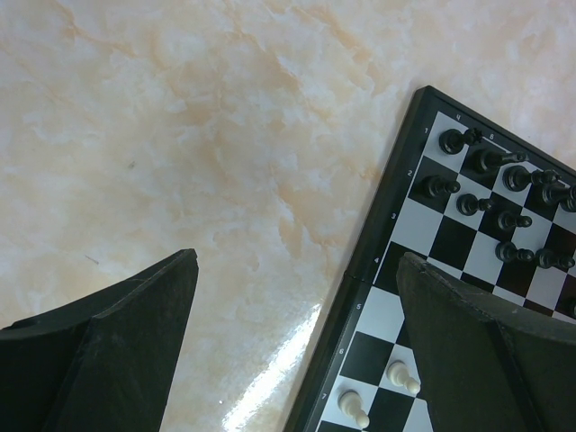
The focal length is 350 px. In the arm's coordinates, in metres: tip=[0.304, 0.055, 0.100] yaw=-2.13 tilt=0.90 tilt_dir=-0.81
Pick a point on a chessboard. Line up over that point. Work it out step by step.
Chessboard: at (471, 198)
Where the gripper would land: (258, 245)
Error right in the image ≈ 0.148 m
Error up in the image ≈ 0.030 m
Image right, in the arm's axes = (cos(yaw), sin(yaw)) = (cos(-2.13), sin(-2.13)) = (-0.531, -0.848)
Image up, in the arm's axes = (-sin(yaw), cos(yaw)) = (0.848, -0.531)
Move = error right × image right + error up × image up = 0.148 × (-0.531, -0.848) + 0.030 × (0.848, -0.531) = (-0.053, -0.141) m
Goal = tip + move = (0.304, 0.055) + (-0.053, -0.141) = (0.251, -0.086) m
Distance to move = √((-0.053)² + (-0.141)²) = 0.151 m
Lined up before moving (within 0.02 m)? 0.151 ≥ 0.02, so no
